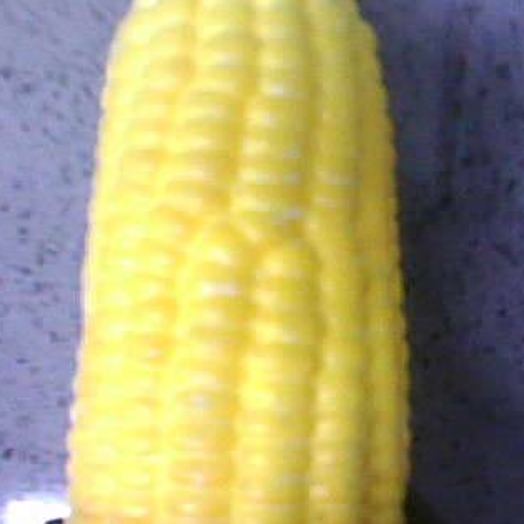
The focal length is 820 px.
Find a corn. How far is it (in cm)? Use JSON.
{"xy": [238, 469], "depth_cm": 9.1}
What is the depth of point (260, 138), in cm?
9.8
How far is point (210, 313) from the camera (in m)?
0.093
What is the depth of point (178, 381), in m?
0.093
